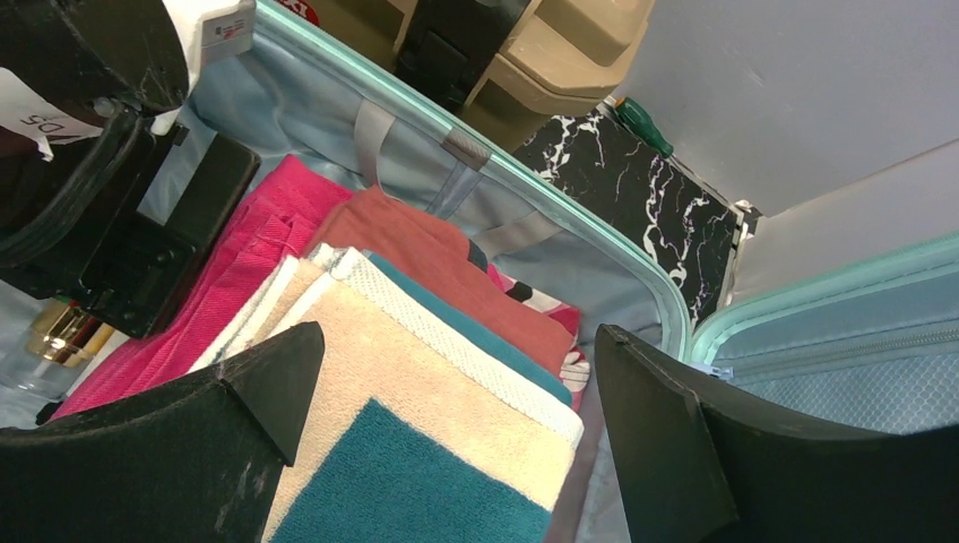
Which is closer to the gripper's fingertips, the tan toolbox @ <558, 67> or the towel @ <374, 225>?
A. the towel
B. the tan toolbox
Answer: A
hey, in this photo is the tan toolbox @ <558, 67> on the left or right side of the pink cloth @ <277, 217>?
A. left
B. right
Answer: B
